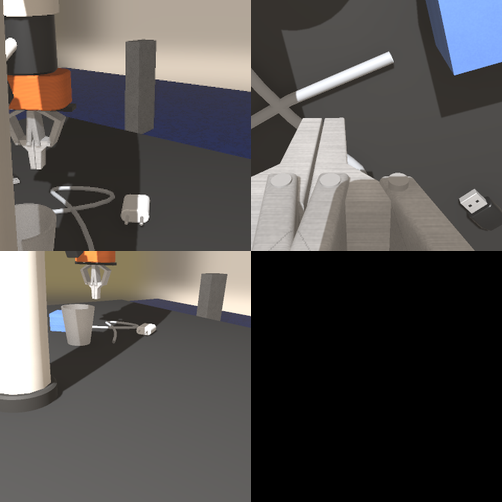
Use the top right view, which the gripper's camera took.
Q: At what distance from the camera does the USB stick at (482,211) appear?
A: Approximately 21.8 centimeters
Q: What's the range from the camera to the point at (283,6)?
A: Approximately 16.2 centimeters
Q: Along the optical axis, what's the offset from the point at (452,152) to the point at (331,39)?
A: Approximately -3.6 centimeters
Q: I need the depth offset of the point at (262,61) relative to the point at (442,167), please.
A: Approximately -3.7 centimeters
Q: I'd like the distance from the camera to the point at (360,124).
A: Approximately 19.6 centimeters
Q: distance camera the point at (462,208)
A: Approximately 23.0 centimeters
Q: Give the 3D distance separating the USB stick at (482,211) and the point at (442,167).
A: Approximately 3.8 centimeters
